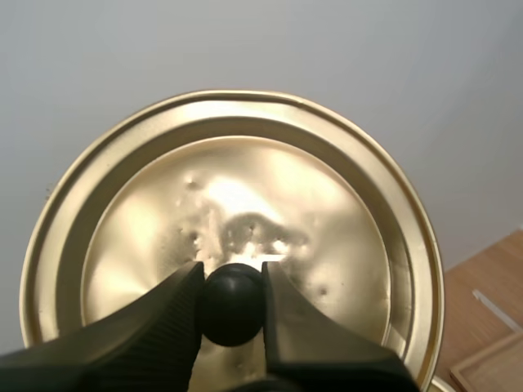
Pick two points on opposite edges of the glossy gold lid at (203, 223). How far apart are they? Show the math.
True size ≈ 16.5 cm
Endpoints: (45, 206), (437, 250)
Size in pixels = √((437 − 45)² + (250 − 206)²) = 394 px
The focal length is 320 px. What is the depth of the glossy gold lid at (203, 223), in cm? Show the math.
Distance from the camera = focal length × true size ÷ size in pixels = 320 × 16.5 ÷ 394 = 13.4 cm
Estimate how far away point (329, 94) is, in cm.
36.8
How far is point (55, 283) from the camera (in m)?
0.13
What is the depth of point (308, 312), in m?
0.08
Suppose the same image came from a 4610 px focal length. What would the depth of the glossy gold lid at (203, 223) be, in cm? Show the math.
Distance from the camera = focal length × true size ÷ size in pixels = 4610 × 16.5 ÷ 394 = 193.1 cm
